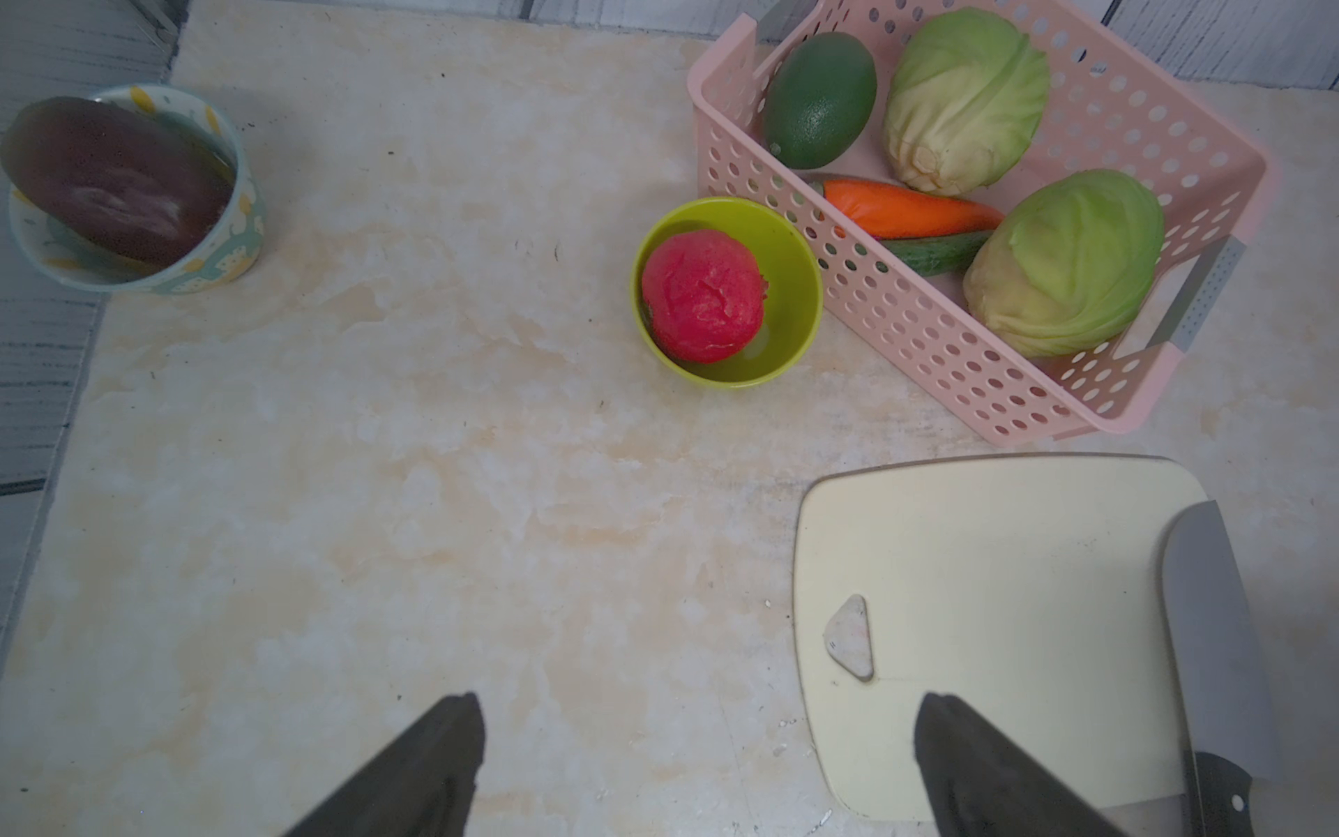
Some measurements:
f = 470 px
If the image were rotated 180 degrees in its own plane, which side of the red tomato-like ball would the cucumber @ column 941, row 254 be on, left or right?
=> left
If the box drawn around the red tomato-like ball is expanded until it covers the cucumber too, which vertical edge of the box stays where it was, the left or right one?
=> left
After a horizontal flip of the picture, which one should I tell a viewer is the leftmost, the dark purple veg or the orange carrot?
=> the orange carrot
Suppose the lens faces south horizontally: is the orange carrot more to the west or east of the image centre?
=> west
